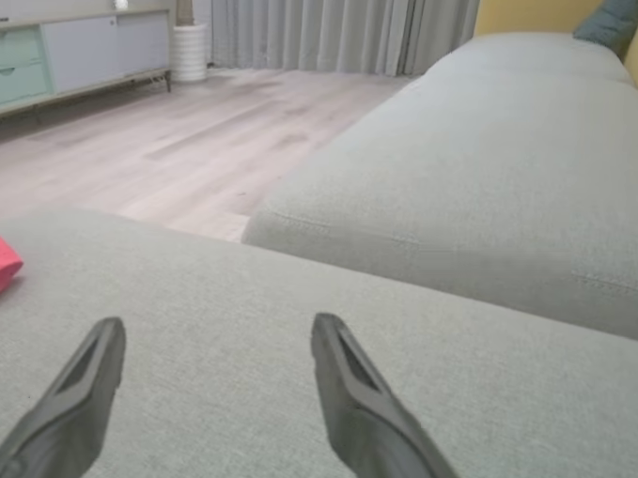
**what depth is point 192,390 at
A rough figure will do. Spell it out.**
twenty-four centimetres

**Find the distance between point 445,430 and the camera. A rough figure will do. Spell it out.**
twenty-four centimetres

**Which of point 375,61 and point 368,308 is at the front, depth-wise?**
point 368,308

